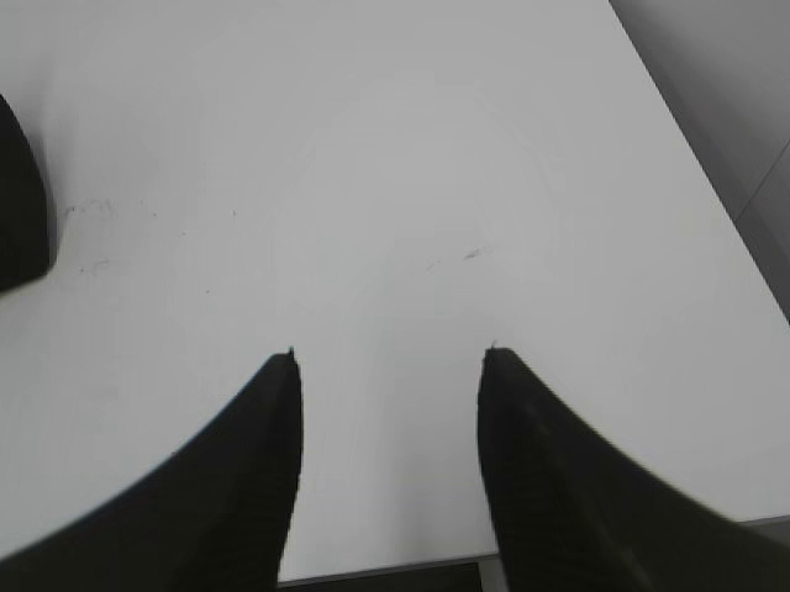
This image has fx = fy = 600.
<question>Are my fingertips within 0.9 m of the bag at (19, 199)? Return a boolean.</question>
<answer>true</answer>
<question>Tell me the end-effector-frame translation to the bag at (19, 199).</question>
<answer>left by 0.236 m, down by 0.047 m and forward by 0.287 m</answer>
